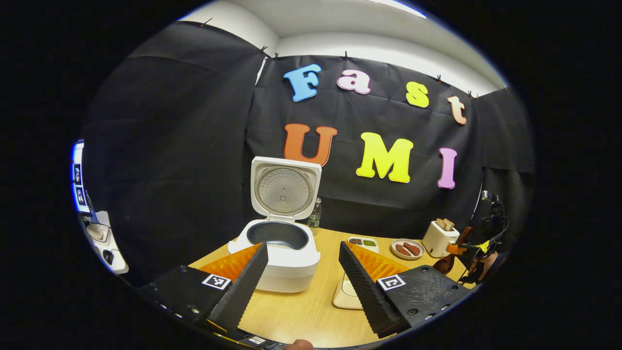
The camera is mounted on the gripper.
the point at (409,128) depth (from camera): 73.7 centimeters
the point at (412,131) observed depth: 73.5 centimeters
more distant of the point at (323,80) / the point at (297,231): the point at (323,80)
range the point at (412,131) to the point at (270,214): 90.0 centimeters
